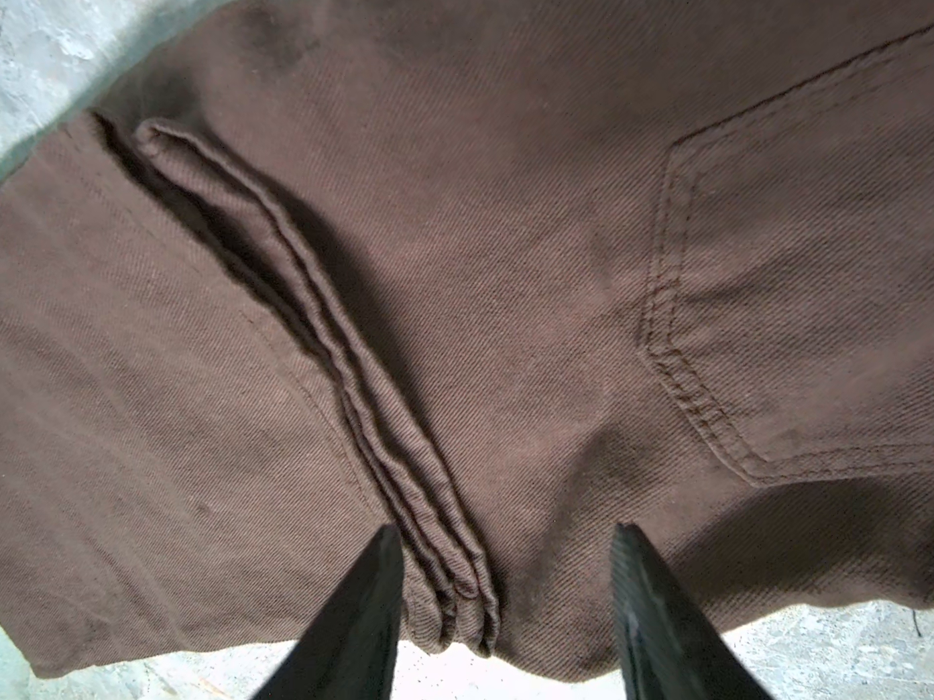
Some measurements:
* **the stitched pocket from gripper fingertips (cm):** 12.0
